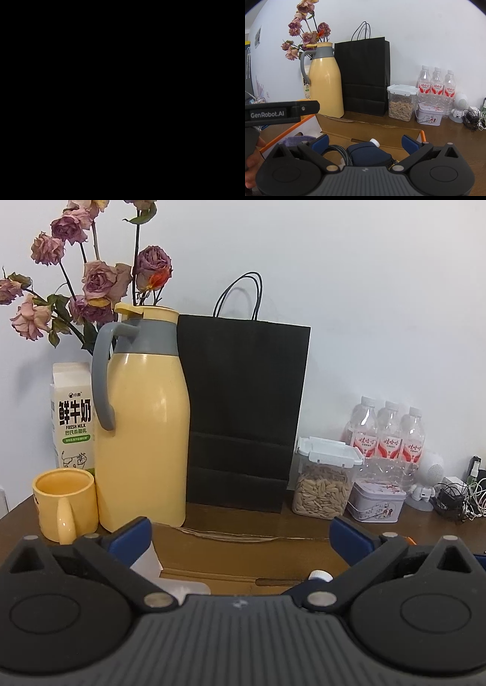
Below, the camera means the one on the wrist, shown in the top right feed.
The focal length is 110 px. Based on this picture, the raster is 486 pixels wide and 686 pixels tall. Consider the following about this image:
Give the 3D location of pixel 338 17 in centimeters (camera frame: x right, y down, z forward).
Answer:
(-15.8, -53.5, 48.0)

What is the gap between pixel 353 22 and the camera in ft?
1.543

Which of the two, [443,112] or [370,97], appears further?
[370,97]

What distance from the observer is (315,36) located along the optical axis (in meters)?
0.380

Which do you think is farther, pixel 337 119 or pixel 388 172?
pixel 337 119

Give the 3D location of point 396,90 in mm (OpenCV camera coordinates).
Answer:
(113, -66, 402)

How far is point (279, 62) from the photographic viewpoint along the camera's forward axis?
81.3 centimetres

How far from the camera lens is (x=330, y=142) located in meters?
0.316

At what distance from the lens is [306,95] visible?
0.522 meters

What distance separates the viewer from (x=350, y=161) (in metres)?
0.164

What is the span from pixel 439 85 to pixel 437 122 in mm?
160

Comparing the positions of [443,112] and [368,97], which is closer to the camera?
[443,112]

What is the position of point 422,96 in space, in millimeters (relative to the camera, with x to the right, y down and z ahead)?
(250, -56, 449)

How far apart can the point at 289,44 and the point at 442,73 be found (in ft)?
2.734

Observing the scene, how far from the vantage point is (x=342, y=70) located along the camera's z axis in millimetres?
496

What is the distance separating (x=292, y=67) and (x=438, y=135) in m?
1.078

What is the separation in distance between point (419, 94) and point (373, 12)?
0.474 meters

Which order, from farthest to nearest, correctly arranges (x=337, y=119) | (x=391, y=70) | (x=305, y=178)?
(x=391, y=70)
(x=337, y=119)
(x=305, y=178)

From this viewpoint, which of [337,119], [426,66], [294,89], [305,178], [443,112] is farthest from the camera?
[294,89]

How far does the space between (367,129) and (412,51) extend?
406 millimetres

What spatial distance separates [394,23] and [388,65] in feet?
0.756

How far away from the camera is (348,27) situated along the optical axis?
49.0 cm

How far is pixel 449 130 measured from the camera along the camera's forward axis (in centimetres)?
34.6
